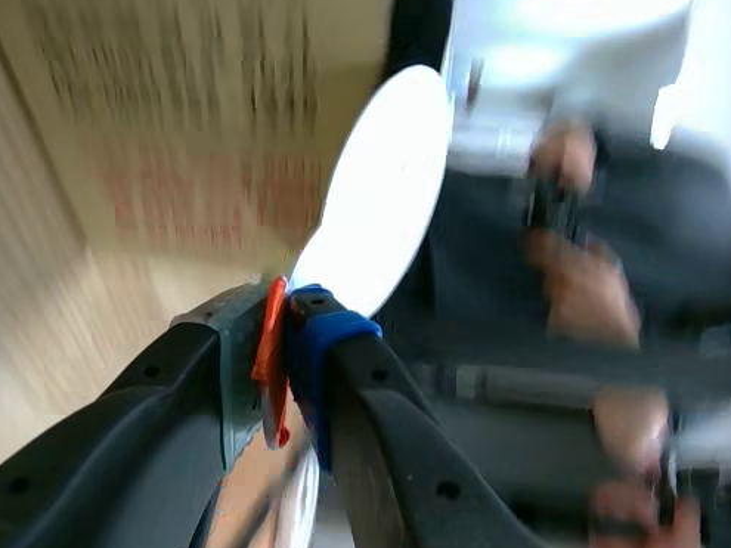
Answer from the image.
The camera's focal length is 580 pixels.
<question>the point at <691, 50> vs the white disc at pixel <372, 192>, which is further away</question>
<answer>the point at <691, 50></answer>
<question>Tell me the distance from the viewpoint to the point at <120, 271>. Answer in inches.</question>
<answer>8.8 inches</answer>
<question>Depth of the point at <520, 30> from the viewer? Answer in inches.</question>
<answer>100.6 inches</answer>
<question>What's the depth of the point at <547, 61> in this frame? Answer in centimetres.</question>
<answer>258.7 centimetres</answer>
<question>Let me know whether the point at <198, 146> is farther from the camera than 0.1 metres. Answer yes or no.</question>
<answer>yes</answer>
